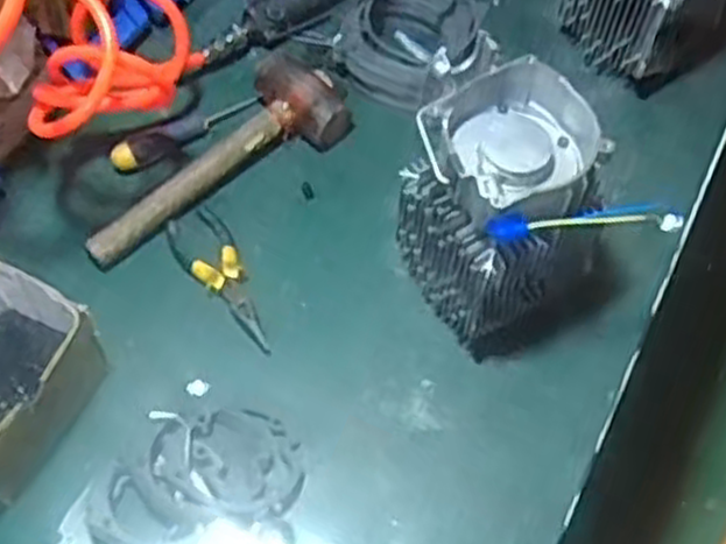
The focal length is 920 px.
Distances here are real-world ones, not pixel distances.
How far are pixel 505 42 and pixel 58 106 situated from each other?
1.529 ft

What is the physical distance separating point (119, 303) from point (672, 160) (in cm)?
53.7

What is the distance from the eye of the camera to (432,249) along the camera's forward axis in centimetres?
72.2

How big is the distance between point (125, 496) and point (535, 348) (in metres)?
0.36

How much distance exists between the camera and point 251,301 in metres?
0.79

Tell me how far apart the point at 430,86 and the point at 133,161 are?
322mm

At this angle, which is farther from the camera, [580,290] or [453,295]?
[580,290]

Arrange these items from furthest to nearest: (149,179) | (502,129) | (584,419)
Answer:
(149,179)
(584,419)
(502,129)

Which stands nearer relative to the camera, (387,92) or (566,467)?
(566,467)

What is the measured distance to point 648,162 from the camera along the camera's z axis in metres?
0.88

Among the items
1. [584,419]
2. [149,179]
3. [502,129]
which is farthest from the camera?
[149,179]

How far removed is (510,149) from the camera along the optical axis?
0.67 m

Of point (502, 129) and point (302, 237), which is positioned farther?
point (302, 237)

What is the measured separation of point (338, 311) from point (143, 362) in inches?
6.71

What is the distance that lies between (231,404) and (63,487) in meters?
0.14

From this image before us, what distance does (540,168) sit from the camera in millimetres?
661

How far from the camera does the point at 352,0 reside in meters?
0.92

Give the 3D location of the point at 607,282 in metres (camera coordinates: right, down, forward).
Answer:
(0.217, 0.009, 0.812)

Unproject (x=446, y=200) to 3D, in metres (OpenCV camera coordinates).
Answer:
(0.061, -0.052, 0.665)

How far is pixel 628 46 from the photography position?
2.938 ft

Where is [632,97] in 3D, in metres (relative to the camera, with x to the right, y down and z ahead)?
(0.272, -0.177, 0.927)

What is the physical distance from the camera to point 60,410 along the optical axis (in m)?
0.73

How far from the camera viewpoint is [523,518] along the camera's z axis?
0.72m
